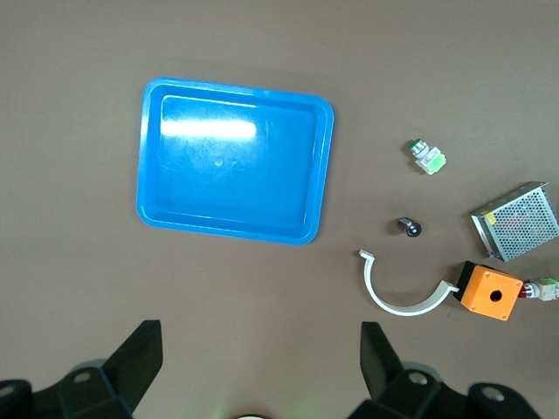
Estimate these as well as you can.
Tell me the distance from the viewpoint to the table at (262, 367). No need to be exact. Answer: Roughly 69cm
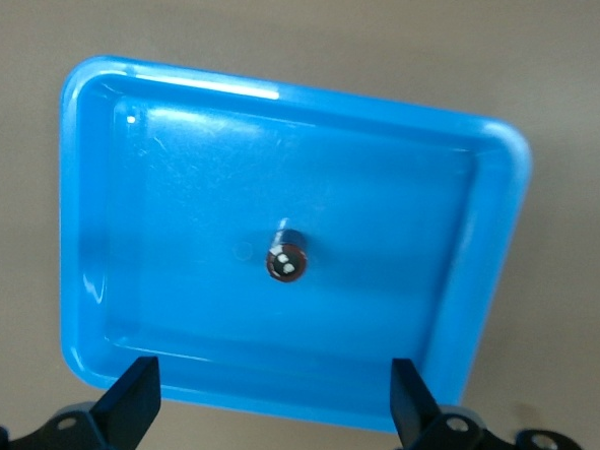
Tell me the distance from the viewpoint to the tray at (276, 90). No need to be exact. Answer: Roughly 27cm
